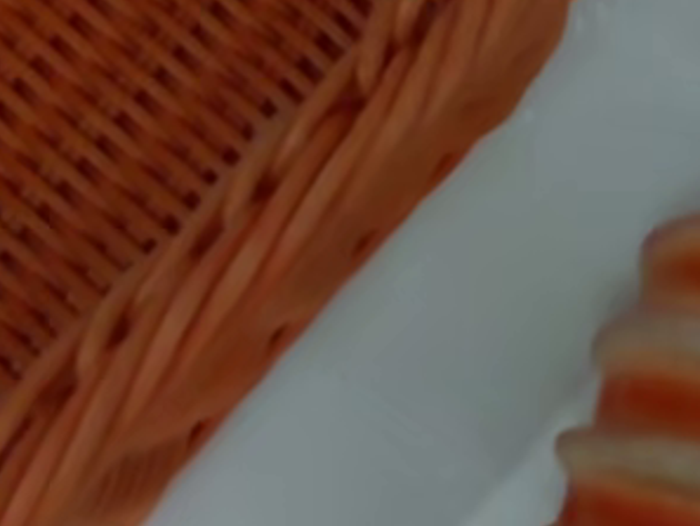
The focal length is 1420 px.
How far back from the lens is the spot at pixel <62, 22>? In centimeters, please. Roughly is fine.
28 cm
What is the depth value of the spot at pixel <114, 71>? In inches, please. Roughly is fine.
11 in
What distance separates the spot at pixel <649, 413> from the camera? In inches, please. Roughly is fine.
8 in
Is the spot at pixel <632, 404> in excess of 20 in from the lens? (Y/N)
N
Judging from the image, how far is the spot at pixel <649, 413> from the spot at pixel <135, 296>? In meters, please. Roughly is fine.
0.09 m
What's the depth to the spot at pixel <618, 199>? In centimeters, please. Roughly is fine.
24 cm
